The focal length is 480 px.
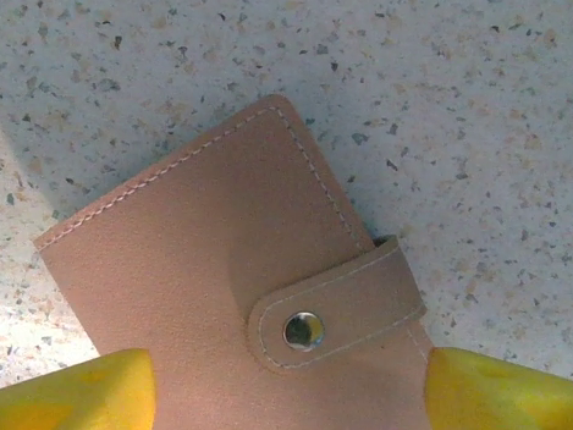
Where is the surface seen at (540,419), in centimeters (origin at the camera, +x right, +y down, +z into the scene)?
(3.8, 3.1, 7.3)

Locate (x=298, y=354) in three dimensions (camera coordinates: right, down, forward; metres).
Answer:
(0.003, 0.034, 0.118)

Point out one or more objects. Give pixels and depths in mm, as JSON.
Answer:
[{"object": "snapped-shut card holder", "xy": [210, 264], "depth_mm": 114}]

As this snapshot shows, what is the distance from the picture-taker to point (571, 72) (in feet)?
0.45

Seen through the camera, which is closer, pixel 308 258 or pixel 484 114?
pixel 308 258

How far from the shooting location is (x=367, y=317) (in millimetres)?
119

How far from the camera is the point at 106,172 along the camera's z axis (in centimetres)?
13.2

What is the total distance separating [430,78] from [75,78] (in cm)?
9.9

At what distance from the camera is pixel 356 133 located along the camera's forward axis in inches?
5.31

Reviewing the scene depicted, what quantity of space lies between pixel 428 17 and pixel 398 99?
0.95 inches

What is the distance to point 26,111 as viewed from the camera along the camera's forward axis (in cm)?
12.9

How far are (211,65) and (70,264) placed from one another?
0.06 metres

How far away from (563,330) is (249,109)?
0.12 m

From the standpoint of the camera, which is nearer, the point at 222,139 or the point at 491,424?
the point at 491,424

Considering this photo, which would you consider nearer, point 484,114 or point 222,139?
point 222,139

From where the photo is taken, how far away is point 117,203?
0.366ft

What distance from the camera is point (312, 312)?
0.12 metres

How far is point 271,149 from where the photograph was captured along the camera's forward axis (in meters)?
0.11
